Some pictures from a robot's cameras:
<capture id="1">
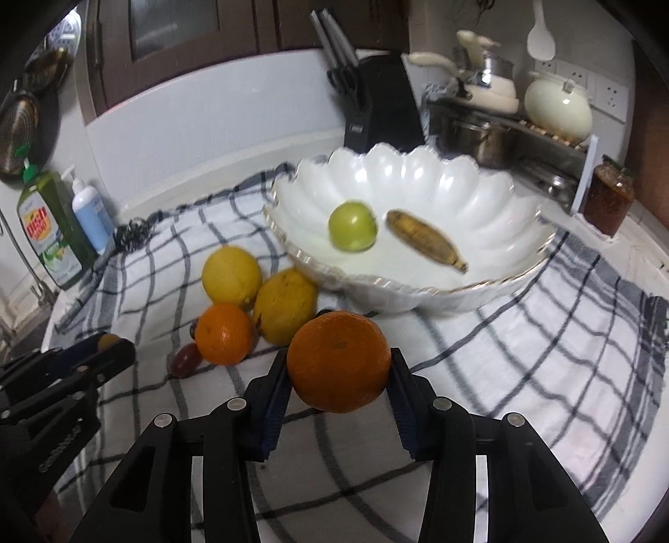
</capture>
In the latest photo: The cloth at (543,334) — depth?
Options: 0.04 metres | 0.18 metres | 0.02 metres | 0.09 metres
0.18 metres
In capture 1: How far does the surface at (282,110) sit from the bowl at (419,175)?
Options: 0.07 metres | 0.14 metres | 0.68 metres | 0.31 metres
0.31 metres
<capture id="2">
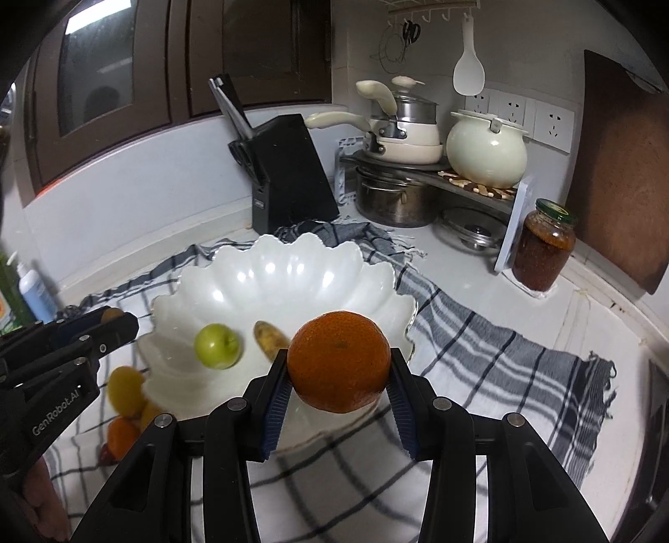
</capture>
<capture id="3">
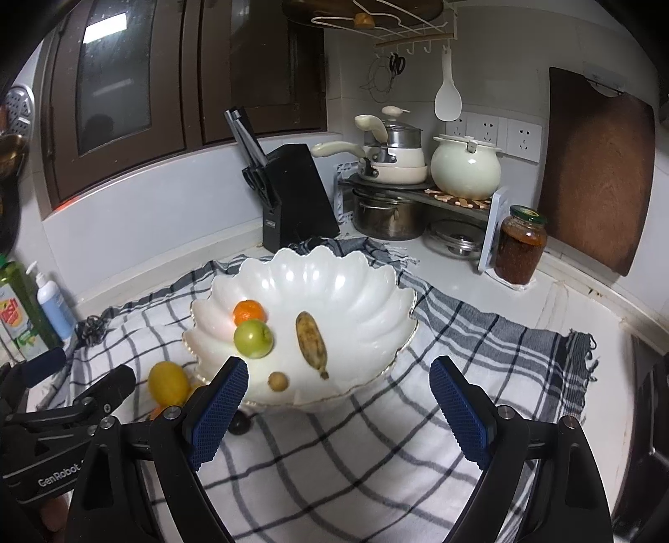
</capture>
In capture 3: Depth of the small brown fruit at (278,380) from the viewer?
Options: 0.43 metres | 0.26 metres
0.26 metres
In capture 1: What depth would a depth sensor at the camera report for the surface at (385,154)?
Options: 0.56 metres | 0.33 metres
0.33 metres
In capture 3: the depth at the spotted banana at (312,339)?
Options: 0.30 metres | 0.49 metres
0.30 metres
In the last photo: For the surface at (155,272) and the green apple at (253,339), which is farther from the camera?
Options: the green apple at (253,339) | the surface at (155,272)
the surface at (155,272)
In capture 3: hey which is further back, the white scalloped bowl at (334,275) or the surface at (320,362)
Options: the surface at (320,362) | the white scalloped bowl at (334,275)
the white scalloped bowl at (334,275)
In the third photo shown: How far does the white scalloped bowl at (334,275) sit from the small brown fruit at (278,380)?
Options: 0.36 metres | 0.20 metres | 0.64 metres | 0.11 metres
0.20 metres
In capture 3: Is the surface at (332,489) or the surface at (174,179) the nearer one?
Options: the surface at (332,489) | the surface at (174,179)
the surface at (332,489)
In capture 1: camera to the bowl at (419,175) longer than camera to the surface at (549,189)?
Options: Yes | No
No
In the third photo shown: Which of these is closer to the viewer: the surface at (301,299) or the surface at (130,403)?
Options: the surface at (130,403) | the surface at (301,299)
the surface at (130,403)
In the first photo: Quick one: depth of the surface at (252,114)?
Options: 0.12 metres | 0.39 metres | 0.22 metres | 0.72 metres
0.39 metres
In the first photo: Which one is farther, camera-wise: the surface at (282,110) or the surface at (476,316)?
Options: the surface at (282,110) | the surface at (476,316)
the surface at (282,110)
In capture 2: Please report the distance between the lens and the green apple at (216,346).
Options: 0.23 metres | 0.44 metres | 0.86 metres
0.23 metres
